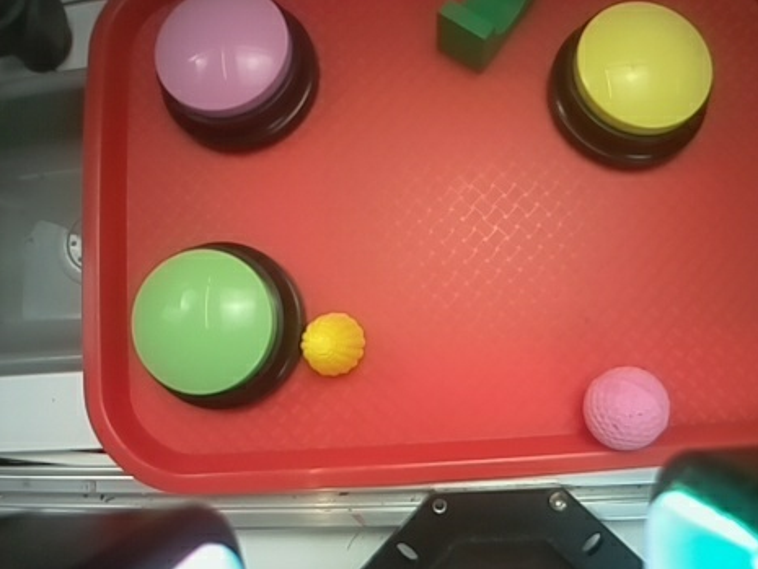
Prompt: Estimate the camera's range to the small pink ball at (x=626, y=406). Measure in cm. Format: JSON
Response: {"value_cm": 26.2}

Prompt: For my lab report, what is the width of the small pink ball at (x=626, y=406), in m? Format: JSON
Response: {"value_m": 0.043}

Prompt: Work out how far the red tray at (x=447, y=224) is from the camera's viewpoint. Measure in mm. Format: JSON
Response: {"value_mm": 294}

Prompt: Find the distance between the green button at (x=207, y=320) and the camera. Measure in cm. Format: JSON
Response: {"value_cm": 25.4}

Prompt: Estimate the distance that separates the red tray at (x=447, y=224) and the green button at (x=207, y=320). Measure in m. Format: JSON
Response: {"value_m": 0.132}

